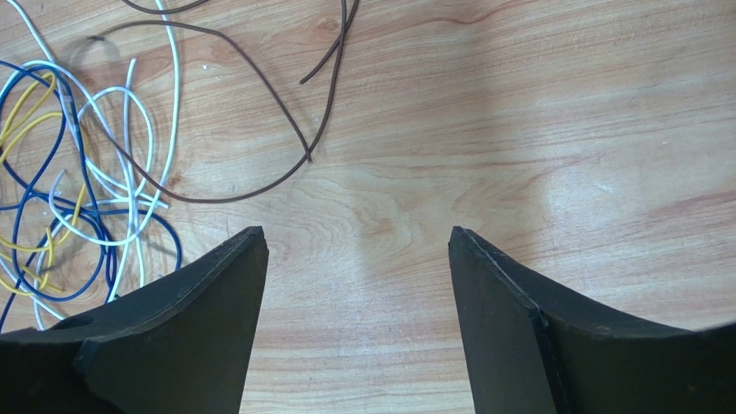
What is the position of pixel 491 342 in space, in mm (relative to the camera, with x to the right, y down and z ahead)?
(28, 30, 102)

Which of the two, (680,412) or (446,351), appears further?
(446,351)

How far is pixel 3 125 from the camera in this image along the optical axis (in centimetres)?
24.7

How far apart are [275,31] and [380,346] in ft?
0.483

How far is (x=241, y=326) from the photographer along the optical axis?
12.0cm

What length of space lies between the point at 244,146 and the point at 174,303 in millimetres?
134

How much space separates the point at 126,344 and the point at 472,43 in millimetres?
161

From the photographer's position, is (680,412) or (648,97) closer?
(680,412)

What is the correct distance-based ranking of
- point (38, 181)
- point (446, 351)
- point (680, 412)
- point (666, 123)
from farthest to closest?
point (38, 181), point (446, 351), point (666, 123), point (680, 412)

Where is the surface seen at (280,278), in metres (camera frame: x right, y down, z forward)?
(-0.041, 0.033, 0.210)

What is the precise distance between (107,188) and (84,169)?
1.4 centimetres

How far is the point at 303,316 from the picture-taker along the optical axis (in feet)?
0.685

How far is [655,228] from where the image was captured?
16.8 centimetres

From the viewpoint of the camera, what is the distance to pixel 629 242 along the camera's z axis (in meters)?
0.170

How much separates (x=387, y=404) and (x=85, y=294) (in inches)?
6.73

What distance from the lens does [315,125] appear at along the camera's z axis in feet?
0.650

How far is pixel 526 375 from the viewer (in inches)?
3.22

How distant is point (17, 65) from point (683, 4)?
316 millimetres

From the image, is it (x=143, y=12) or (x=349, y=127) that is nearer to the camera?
(x=349, y=127)

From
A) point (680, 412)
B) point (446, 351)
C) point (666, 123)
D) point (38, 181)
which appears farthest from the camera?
point (38, 181)

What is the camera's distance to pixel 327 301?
0.205 metres

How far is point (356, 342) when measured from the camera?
0.203 meters

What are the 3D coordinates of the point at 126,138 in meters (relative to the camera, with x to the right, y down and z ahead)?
(-0.123, -0.035, 0.224)
